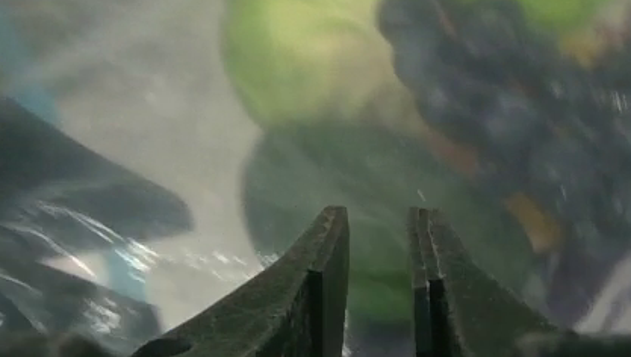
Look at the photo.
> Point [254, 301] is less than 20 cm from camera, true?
yes
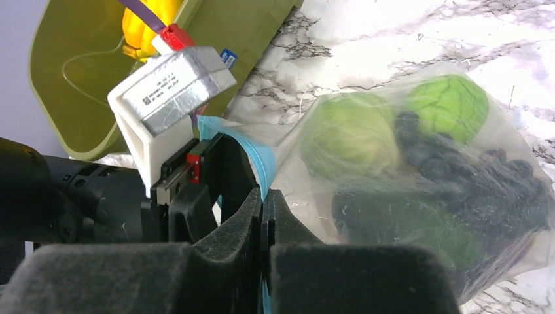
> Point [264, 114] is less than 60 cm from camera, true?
yes
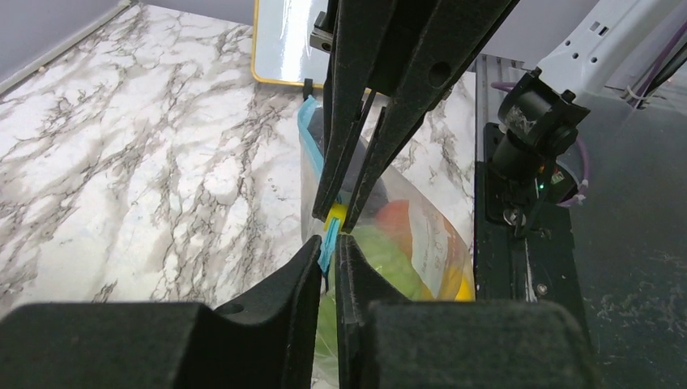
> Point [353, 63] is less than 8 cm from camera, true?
no
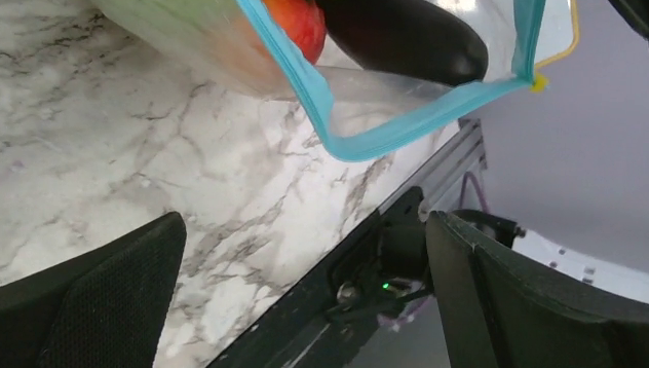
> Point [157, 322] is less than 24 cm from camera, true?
yes
